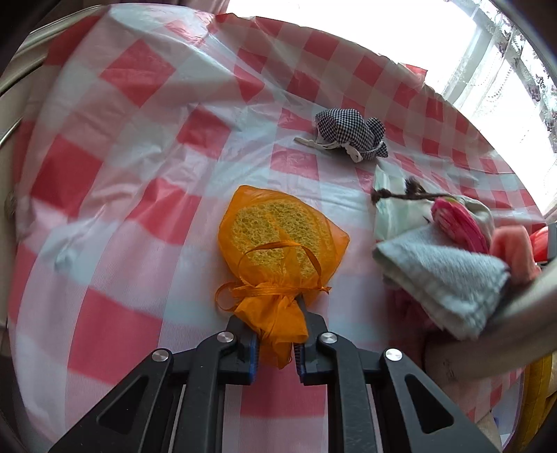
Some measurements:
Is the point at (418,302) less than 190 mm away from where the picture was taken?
yes
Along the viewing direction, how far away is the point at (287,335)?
roughly 7.5 cm
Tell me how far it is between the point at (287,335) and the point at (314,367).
roughly 1.6 cm
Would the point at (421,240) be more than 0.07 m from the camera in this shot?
yes
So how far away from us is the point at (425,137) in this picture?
roughly 37.5 cm
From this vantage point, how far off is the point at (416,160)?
roughly 35.5 cm
